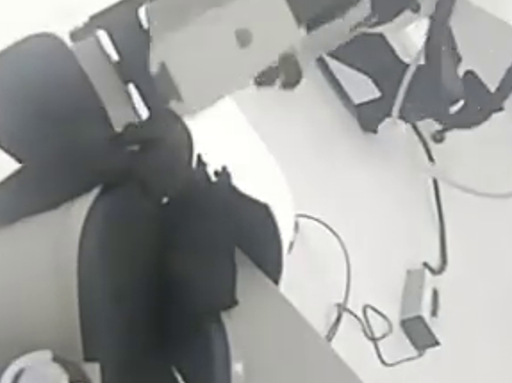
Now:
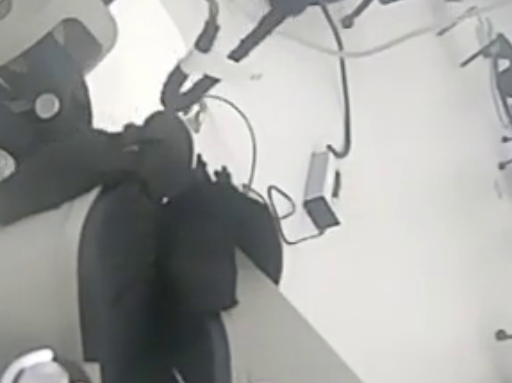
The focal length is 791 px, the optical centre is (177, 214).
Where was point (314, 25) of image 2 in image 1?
[405, 143]
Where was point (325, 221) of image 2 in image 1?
[424, 342]
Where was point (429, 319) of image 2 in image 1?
out of view
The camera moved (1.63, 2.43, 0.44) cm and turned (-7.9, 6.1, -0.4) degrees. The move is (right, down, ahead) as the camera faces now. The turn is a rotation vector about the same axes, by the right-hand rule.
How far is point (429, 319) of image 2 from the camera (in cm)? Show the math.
Match in image 1: out of view, so can't triangulate
Depth ~ 306.2 cm
